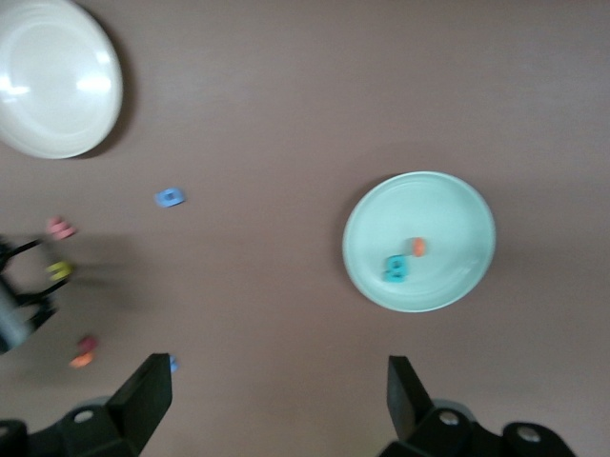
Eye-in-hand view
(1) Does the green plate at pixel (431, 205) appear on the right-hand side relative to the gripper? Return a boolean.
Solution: True
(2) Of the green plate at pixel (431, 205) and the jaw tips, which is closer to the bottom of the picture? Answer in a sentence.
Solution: The jaw tips are nearer the bottom of the picture than the green plate at pixel (431, 205).
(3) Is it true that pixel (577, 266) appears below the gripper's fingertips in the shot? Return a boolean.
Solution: False.
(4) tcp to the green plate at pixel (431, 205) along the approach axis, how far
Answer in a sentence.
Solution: Moving straight along its axis, the tool tip reaches the level of the green plate at pixel (431, 205) after 34.0 centimeters.
